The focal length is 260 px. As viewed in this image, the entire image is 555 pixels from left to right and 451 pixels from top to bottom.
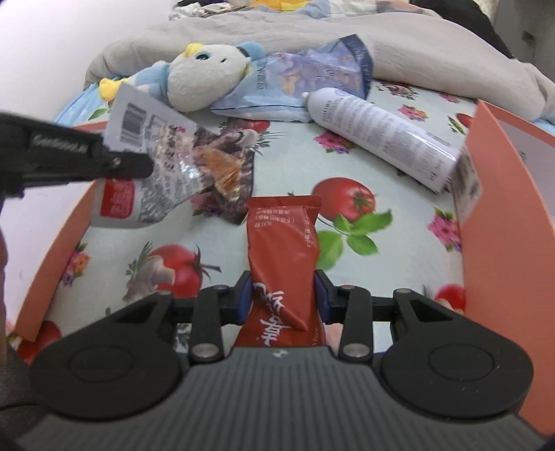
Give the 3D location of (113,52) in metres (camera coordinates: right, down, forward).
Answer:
(-0.507, -0.488, 0.537)

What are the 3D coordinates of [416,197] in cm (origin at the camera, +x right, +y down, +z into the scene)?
(15.2, -1.9, 26.3)

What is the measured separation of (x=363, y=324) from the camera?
0.068 metres

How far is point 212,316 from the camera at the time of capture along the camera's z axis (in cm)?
7.3

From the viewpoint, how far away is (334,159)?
0.306 metres

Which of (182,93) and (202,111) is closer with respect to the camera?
(182,93)

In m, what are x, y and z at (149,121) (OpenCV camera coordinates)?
(-0.104, -0.073, 0.175)

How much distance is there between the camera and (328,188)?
10.78 inches

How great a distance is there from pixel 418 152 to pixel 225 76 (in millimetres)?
270

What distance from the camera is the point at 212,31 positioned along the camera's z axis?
0.525m

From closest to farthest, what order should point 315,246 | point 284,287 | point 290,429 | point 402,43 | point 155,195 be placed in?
point 290,429
point 284,287
point 315,246
point 155,195
point 402,43

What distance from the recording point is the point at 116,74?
57.8 cm

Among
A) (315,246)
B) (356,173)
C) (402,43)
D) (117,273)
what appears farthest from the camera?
(402,43)

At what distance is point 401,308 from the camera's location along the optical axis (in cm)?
7.5

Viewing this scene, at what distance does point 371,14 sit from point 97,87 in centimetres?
95.2

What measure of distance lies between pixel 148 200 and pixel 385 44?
0.546 meters

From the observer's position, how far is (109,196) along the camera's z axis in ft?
0.477

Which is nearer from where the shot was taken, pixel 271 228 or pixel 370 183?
pixel 271 228

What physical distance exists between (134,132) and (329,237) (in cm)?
18.7

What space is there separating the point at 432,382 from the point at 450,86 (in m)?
0.617

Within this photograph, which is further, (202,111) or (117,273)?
(202,111)

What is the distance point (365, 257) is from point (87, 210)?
30.1 centimetres

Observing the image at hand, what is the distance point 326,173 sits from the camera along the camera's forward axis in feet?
0.947
